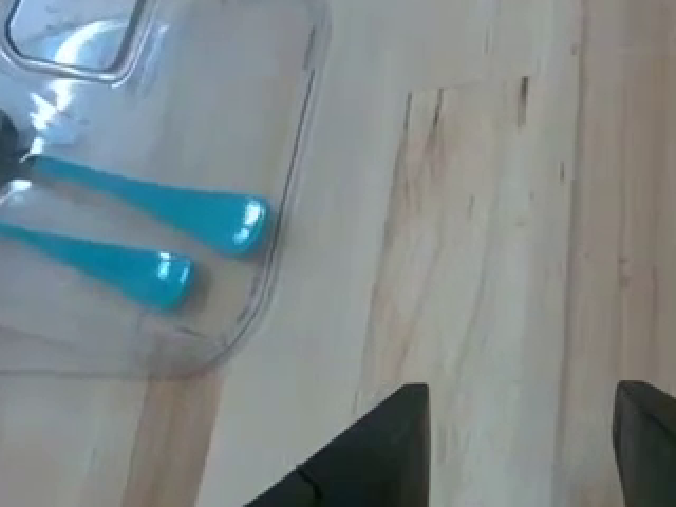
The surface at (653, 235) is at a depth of 15.4 cm.
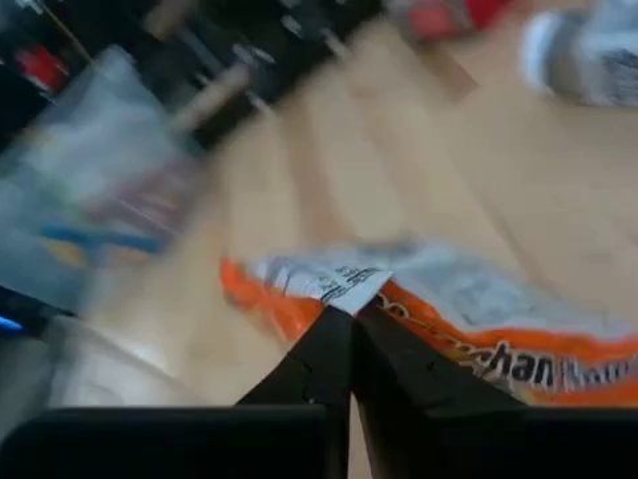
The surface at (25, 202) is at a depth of 38.3 cm.
